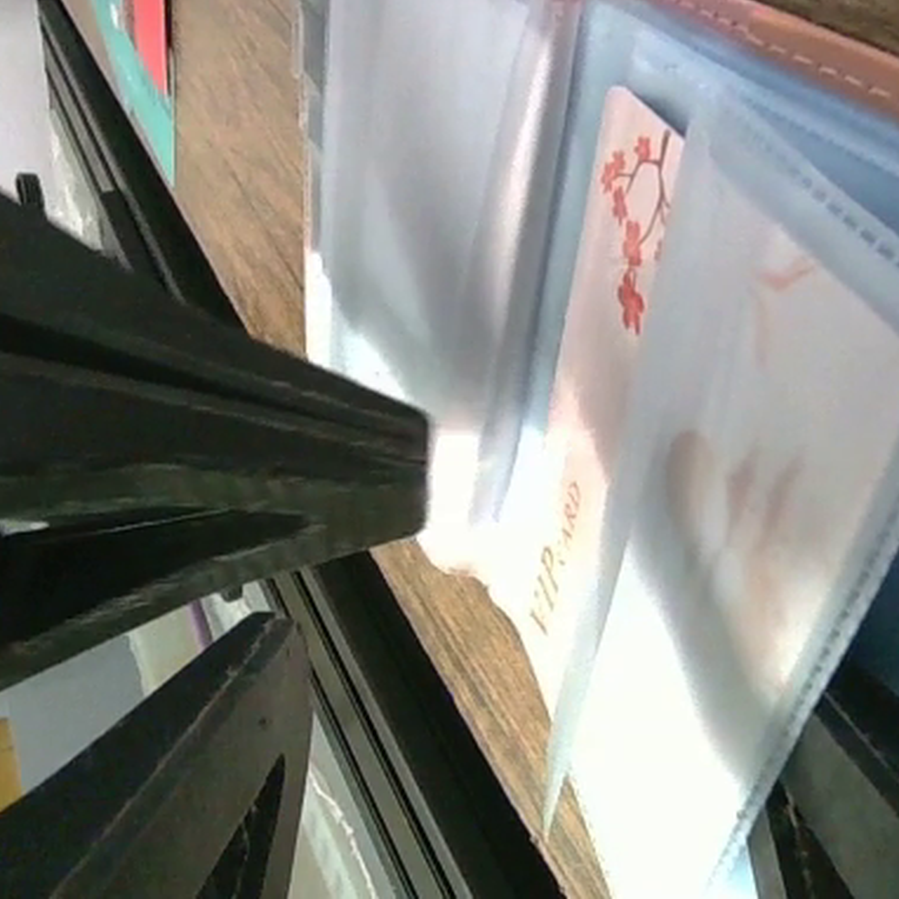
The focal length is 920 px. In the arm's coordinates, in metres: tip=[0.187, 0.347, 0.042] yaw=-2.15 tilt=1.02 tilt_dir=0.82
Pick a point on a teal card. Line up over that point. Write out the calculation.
Teal card: pixel (151, 111)
Where the gripper would land: (630, 623)
Offset right in the image ~ -0.290 m
Offset up in the image ~ 0.041 m
Image right, in the arm's axes = (cos(yaw), sin(yaw)) = (cos(-2.15), sin(-2.15)) = (-0.547, -0.837)
Image up, in the arm's axes = (-sin(yaw), cos(yaw)) = (0.837, -0.547)
Move = offset right * image right + offset up * image up = -0.290 * (-0.547, -0.837) + 0.041 * (0.837, -0.547) = (0.193, 0.220) m
Goal = tip + move = (0.187, 0.347) + (0.193, 0.220) = (0.380, 0.567) m
Length of the move = sqrt(0.193**2 + 0.220**2) = 0.293 m
Lined up before moving (within 0.02 m)? 0.293 >= 0.02, so no
